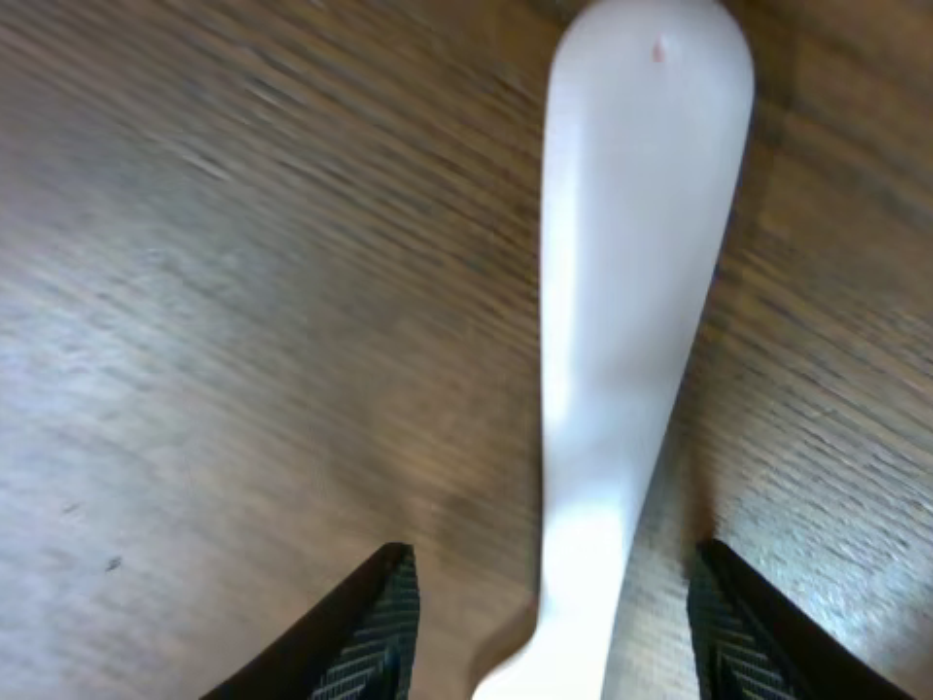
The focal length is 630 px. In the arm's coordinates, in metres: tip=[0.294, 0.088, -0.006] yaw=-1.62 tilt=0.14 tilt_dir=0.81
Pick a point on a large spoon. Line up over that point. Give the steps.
Large spoon: at (654, 74)
Where the gripper would land: (552, 567)
Offset right in the picture ≈ 0.011 m
Offset up in the picture ≈ 0.069 m
Picture right, in the arm's axes = (cos(yaw), sin(yaw)) = (cos(-1.62), sin(-1.62)) = (-0.049, -0.999)
Picture up, in the arm's axes = (-sin(yaw), cos(yaw)) = (0.999, -0.049)
Move = offset right × picture right + offset up × picture up = 0.011 × (-0.049, -0.999) + 0.069 × (0.999, -0.049) = (0.068, -0.014) m
New position = tip + move = (0.294, 0.088) + (0.068, -0.014) = (0.362, 0.074) m
Length of the move = √(0.068² + (-0.014)²) = 0.069 m
Lined up before moving (within 0.02 m)? 0.069 ≥ 0.02, so no
